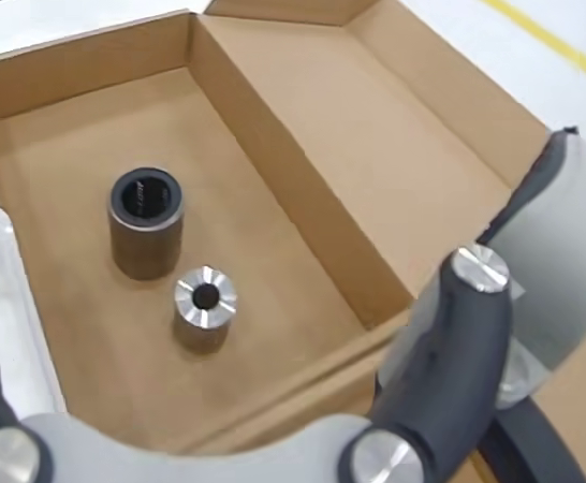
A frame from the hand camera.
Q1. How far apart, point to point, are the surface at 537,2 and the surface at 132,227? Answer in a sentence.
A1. The Euclidean distance from the surface at 537,2 to the surface at 132,227 measures 211.3 centimetres.

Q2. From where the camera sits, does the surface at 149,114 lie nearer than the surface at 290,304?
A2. nope

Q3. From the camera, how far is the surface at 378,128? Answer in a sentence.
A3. The surface at 378,128 sits 44.7 centimetres from the camera.

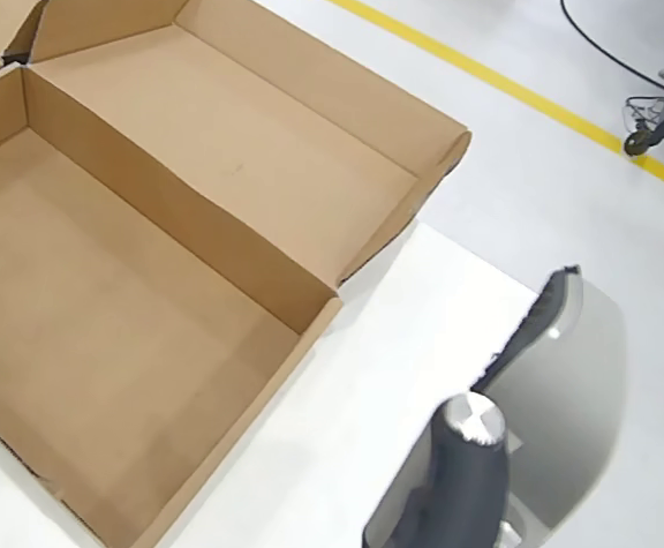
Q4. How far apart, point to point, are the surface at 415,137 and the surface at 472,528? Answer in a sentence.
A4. The Euclidean distance from the surface at 415,137 to the surface at 472,528 measures 50.8 centimetres.

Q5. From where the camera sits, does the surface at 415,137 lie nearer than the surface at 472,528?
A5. nope

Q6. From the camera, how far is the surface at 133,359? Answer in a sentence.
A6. The surface at 133,359 sits 38.3 centimetres from the camera.

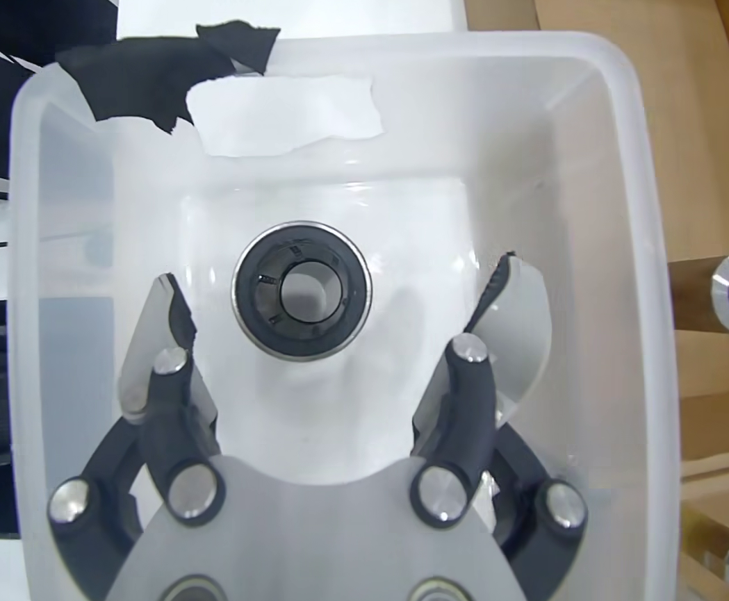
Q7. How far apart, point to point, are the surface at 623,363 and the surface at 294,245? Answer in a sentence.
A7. The Euclidean distance from the surface at 623,363 to the surface at 294,245 measures 11.7 centimetres.

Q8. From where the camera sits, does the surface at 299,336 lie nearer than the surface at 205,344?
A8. yep

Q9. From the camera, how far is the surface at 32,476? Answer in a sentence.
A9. The surface at 32,476 sits 8.7 centimetres from the camera.

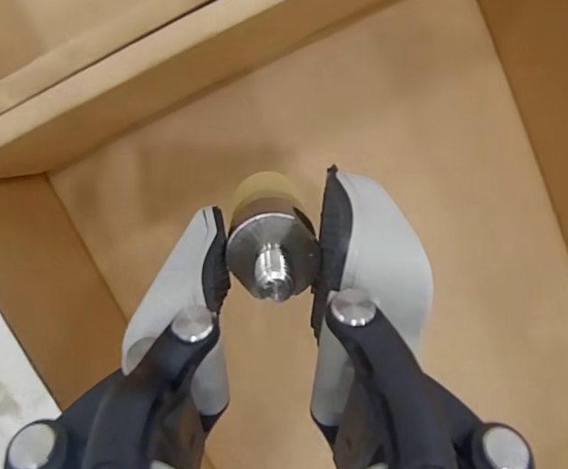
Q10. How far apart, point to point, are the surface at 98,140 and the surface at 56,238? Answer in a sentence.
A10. The Euclidean distance from the surface at 98,140 to the surface at 56,238 measures 4.4 centimetres.

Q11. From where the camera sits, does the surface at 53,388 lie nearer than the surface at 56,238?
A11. yep

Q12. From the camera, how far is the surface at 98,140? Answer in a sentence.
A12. The surface at 98,140 sits 18.1 centimetres from the camera.

